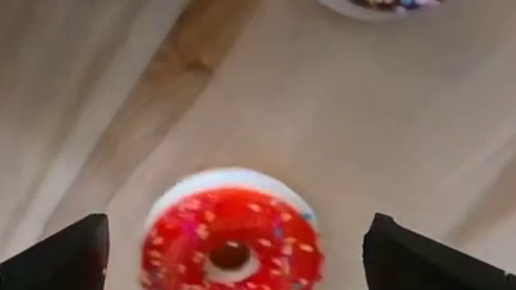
For the fingers to line up with the small red-iced donut, the hand should shift 0.003 m to the left.
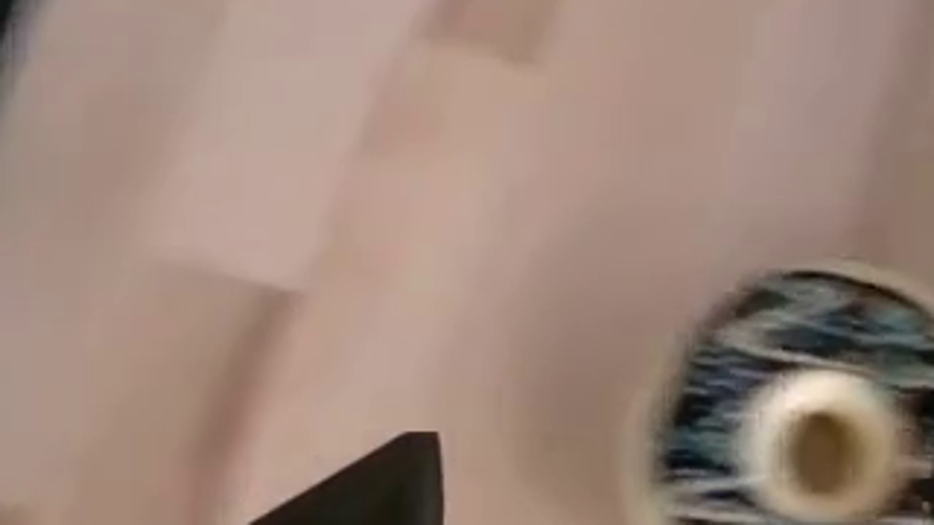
For the fingers to line up with the chocolate-iced donut at x=812, y=465, the hand should shift 0.031 m to the right.
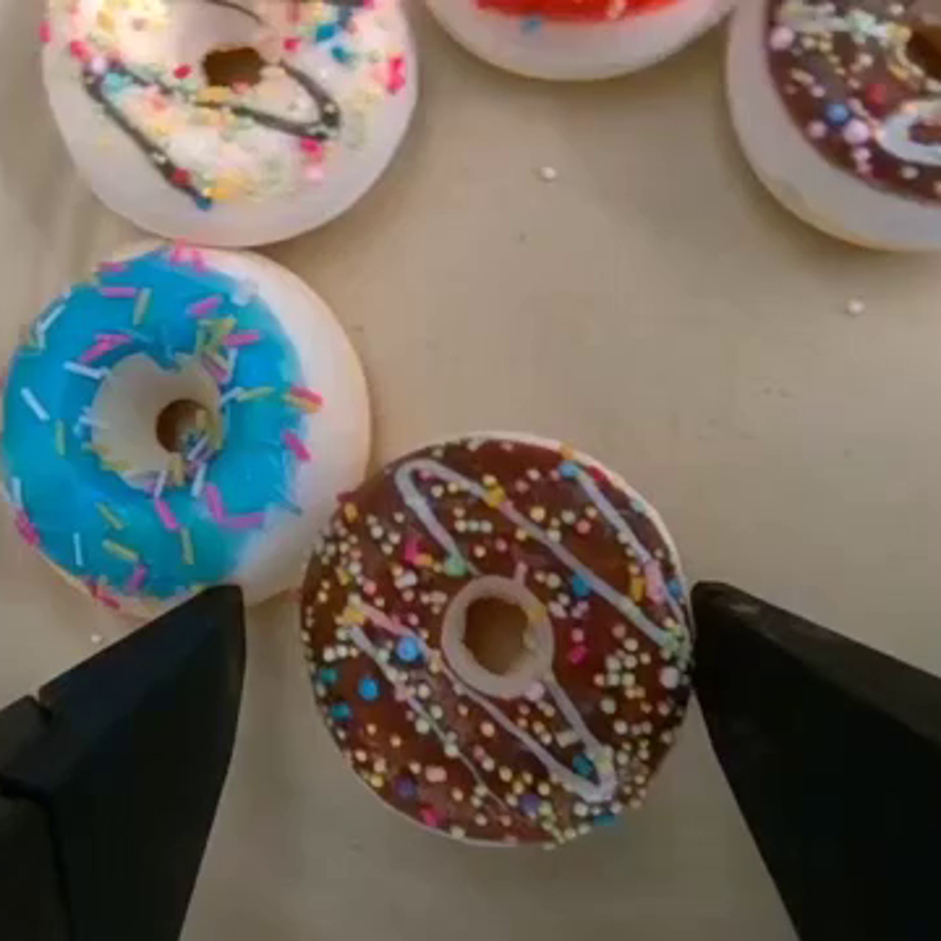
For the fingers to line up with the chocolate donut at x=495, y=636, the hand should shift 0.001 m to the right.
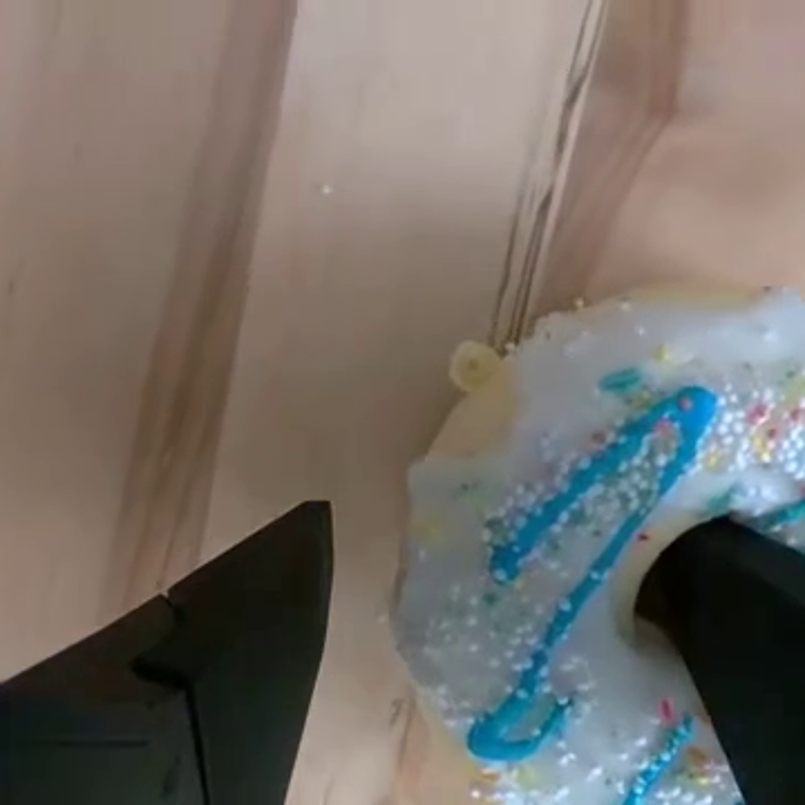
For the fingers to line up with the white donut at x=595, y=553, the hand should shift 0.009 m to the right.
